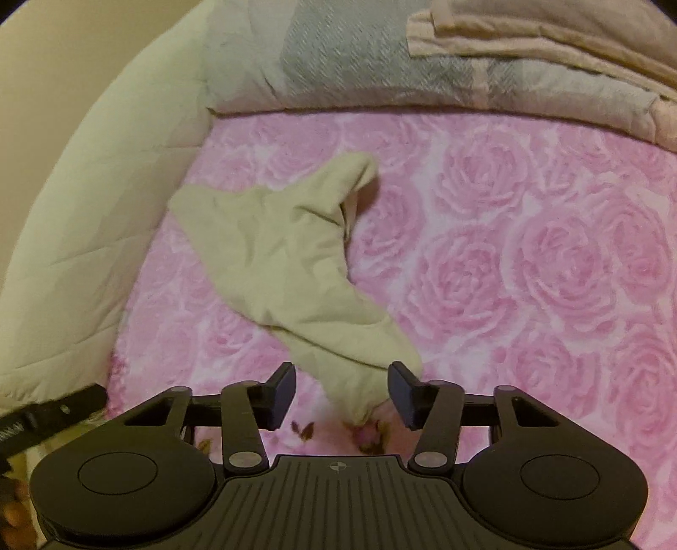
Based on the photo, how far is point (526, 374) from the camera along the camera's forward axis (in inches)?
9.53

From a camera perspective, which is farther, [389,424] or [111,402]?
[111,402]

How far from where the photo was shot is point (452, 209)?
336 mm

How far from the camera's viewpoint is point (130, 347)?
1.556 ft

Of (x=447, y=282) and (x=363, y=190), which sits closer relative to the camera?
(x=447, y=282)

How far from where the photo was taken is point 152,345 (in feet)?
1.47

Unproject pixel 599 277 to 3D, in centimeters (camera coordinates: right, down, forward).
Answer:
(27.7, -1.2, 23.4)

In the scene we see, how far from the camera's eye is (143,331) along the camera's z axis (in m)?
0.47

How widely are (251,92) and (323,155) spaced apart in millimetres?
205

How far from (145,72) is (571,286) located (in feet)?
2.49

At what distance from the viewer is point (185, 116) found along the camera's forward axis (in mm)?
502

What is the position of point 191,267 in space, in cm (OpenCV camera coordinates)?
(-21.7, -3.4, 45.6)

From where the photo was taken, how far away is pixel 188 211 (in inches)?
19.33

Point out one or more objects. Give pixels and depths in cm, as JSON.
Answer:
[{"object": "duvet", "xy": [85, 212], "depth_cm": 41.0}]

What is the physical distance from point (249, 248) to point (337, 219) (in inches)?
5.40

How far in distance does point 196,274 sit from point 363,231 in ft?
0.84

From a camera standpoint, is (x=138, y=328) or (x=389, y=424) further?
(x=138, y=328)

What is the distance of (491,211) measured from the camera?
314 mm
